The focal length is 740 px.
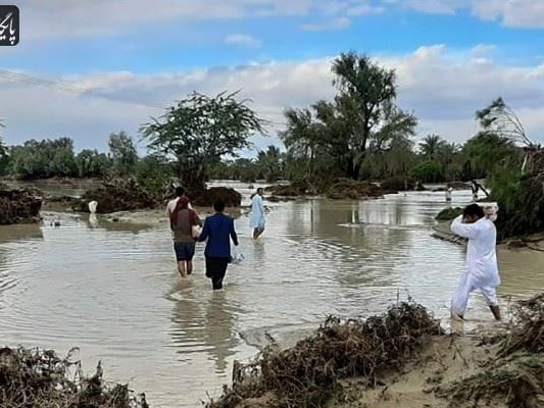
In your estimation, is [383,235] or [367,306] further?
[383,235]

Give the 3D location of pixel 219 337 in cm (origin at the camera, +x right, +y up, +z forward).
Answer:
(-63, -161, 899)

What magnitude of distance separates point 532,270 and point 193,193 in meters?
25.5

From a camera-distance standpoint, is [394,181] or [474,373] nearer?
[474,373]

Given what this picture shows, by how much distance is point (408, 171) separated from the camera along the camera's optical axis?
74854 mm

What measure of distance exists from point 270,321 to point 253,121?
3333 cm

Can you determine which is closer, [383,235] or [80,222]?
[383,235]

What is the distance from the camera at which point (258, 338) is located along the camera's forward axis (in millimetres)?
8749

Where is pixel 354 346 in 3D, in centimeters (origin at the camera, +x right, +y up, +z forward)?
(68, -117, 613)

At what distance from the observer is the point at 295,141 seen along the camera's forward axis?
6934cm

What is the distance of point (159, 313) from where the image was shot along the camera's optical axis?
34.1 ft

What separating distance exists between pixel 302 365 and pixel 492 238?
14.2ft

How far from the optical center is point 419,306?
7.20 meters

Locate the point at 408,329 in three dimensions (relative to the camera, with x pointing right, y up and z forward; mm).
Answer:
(1206, -1112, 6591)

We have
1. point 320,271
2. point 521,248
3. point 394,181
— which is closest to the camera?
point 320,271

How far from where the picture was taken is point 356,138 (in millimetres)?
69500

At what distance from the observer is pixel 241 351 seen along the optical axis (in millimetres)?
8236

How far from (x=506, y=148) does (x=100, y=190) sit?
2096cm

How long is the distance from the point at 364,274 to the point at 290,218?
17.5 m

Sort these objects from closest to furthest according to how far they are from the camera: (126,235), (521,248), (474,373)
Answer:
(474,373), (521,248), (126,235)

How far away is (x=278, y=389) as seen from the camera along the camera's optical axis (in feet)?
19.1

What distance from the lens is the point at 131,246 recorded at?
64.9 feet

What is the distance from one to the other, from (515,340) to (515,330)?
15 centimetres
